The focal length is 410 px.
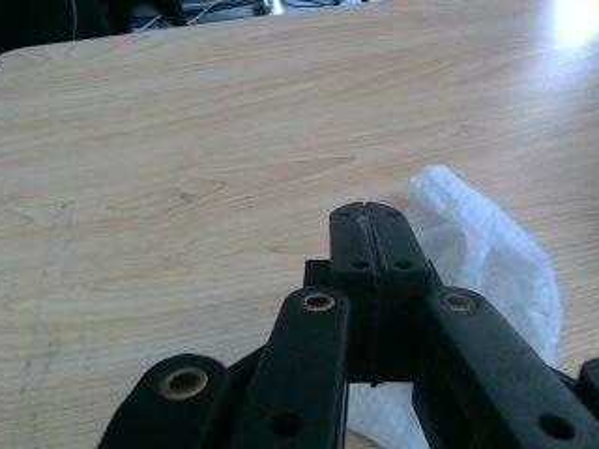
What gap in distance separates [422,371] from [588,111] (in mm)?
252

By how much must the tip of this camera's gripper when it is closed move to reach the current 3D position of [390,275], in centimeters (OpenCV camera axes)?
(0.0, 0.2, -3.6)

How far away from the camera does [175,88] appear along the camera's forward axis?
288 mm

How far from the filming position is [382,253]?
83 millimetres

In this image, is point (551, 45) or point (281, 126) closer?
point (281, 126)

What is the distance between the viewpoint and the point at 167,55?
319 mm

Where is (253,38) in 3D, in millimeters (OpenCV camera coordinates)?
(-36, -149, 327)

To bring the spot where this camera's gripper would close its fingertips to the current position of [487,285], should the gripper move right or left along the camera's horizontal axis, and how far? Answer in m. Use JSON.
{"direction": "right", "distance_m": 0.050}

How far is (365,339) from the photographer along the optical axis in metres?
0.08

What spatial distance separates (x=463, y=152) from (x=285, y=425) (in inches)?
8.37

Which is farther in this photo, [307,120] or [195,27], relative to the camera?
[195,27]

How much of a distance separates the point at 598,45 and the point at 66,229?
0.38m

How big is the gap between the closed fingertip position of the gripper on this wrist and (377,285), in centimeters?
3.5

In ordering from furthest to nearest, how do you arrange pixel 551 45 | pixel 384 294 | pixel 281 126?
pixel 551 45
pixel 281 126
pixel 384 294

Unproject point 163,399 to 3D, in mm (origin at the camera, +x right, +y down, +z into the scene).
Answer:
(-18, 23, 54)

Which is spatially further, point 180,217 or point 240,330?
point 180,217

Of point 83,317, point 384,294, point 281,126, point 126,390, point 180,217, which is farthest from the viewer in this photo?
point 281,126

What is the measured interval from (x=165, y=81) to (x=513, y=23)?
279mm

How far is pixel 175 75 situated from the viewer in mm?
299

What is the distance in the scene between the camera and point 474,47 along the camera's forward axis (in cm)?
30.1

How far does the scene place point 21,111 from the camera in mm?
281

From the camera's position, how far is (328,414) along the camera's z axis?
0.162 feet

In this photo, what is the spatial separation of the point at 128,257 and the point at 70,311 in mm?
33

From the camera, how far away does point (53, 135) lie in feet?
0.86

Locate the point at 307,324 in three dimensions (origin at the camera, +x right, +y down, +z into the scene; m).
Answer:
(0.001, 0.016, 0.066)

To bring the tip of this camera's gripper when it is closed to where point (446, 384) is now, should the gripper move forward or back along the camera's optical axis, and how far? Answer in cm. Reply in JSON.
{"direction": "back", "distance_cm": 4.6}

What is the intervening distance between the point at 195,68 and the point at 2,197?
5.91 inches
